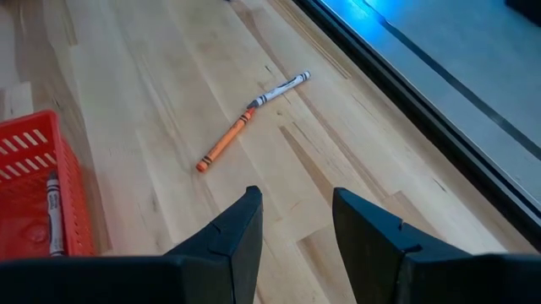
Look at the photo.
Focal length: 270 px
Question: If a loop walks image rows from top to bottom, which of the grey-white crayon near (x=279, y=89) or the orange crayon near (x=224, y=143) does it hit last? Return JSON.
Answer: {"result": "the orange crayon"}

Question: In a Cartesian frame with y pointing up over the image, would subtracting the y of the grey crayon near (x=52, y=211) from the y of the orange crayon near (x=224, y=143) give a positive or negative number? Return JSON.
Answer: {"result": "positive"}

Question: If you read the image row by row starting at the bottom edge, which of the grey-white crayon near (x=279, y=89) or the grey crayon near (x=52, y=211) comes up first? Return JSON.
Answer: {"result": "the grey crayon"}

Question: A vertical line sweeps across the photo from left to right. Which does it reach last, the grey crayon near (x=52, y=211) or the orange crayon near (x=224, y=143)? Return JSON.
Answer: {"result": "the orange crayon"}

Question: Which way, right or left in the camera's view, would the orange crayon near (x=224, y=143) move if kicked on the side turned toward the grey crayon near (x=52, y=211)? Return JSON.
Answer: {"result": "right"}

